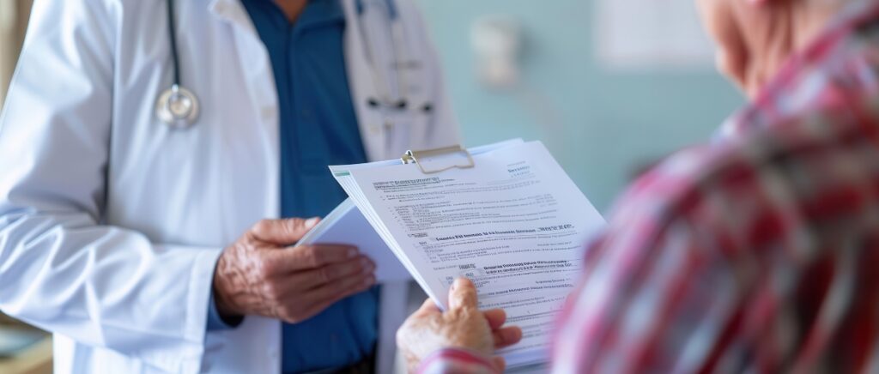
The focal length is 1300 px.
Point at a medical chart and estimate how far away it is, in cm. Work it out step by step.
Location: (483, 231)
Opposite edges: (330, 167), (578, 270)
Size in the image = sqrt((578 - 330)**2 + (270 - 167)**2) = 269 px
Real size ~ 27.0 cm
Depth = focal length * real size / size in the image = 1300 * 27.0 / 269 = 130.5 cm
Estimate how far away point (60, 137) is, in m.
1.459
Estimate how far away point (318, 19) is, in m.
1.660
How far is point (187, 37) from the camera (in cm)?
155.9
